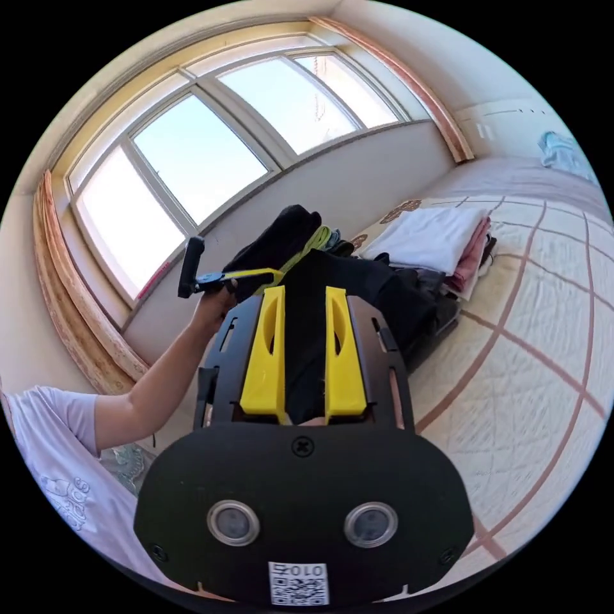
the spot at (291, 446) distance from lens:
45 mm
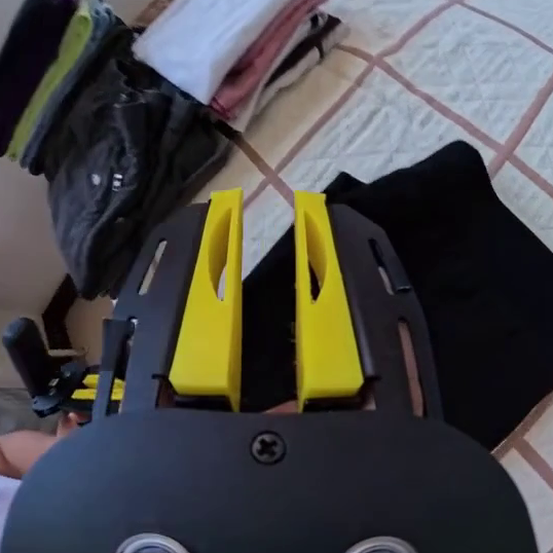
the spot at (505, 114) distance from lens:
220 mm
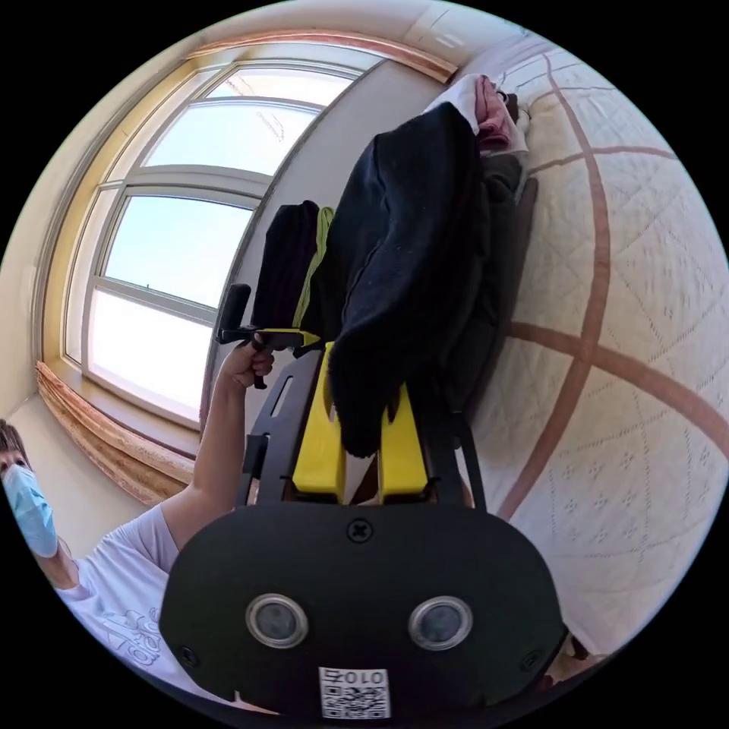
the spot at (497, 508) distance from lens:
99 mm
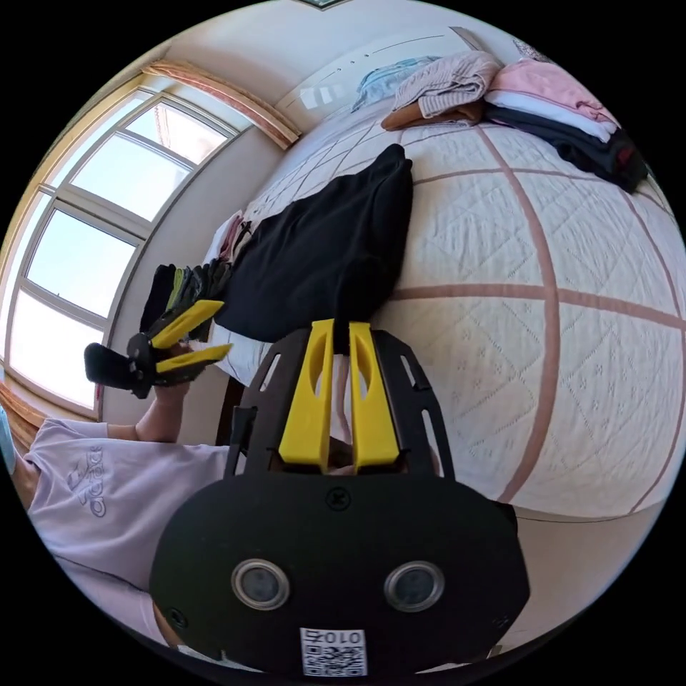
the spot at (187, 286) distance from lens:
748 mm
